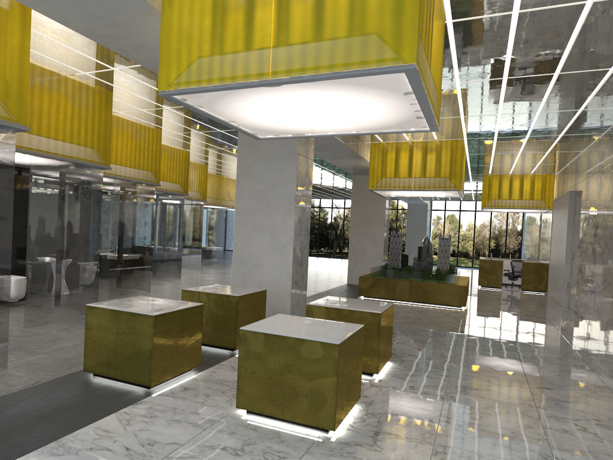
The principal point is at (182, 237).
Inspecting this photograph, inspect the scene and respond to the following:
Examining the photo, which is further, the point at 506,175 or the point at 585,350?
the point at 506,175

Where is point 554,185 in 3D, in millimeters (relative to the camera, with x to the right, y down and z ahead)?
(18319, -2551, 25169)

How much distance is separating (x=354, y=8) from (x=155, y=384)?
549cm

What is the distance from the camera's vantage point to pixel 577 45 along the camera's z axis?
8.83m

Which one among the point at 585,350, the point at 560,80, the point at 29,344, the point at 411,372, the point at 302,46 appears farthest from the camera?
the point at 585,350

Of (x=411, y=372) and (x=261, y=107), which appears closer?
(x=261, y=107)

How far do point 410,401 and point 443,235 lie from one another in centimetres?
1502

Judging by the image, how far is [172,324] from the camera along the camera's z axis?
781 centimetres

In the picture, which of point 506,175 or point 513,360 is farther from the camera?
point 506,175

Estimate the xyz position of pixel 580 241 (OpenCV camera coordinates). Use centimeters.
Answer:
(1425, 14, 1827)

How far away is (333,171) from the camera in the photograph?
93.4 ft

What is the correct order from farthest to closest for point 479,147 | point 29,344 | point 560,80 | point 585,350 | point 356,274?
point 356,274 > point 479,147 > point 585,350 > point 560,80 > point 29,344

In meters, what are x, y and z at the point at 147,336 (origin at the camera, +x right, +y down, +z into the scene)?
(-0.51, 1.43, 7.41)

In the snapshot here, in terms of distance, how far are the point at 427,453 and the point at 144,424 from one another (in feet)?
10.7

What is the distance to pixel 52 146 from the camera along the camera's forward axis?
11718 millimetres

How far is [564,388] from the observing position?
8695 millimetres

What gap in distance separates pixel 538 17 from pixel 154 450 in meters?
8.41

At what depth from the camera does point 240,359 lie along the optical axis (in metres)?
6.67

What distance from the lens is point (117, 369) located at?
7.69 metres

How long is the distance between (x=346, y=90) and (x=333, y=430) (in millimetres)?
4048

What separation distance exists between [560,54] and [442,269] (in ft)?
40.9

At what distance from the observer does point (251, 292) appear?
10.5m

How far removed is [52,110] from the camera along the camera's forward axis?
11.7m
